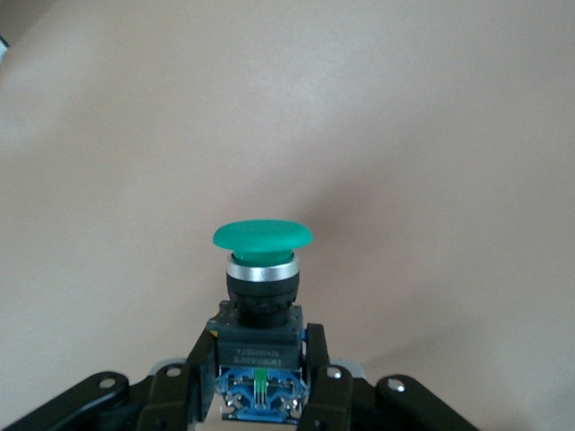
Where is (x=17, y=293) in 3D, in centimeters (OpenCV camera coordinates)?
(-36.6, 10.6, 48.0)

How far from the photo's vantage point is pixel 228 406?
143 millimetres

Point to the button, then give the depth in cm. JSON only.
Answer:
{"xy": [262, 269], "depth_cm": 13.9}

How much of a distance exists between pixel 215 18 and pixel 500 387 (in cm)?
58.0

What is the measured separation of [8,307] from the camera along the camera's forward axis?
0.486m

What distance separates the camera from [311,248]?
0.442 m

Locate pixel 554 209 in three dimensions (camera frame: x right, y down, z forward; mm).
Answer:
(313, -8, 412)

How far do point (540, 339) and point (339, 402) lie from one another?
47.7 centimetres

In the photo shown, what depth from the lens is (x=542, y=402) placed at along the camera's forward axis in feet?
1.539

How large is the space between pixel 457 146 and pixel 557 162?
0.115m

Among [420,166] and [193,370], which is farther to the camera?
[420,166]

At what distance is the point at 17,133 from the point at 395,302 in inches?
20.13

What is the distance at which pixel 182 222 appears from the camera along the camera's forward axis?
445mm

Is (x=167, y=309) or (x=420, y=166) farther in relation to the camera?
(x=167, y=309)

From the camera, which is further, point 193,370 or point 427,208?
point 427,208

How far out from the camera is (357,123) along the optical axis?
0.406m

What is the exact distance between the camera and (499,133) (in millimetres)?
398

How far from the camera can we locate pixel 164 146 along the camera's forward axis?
425 mm
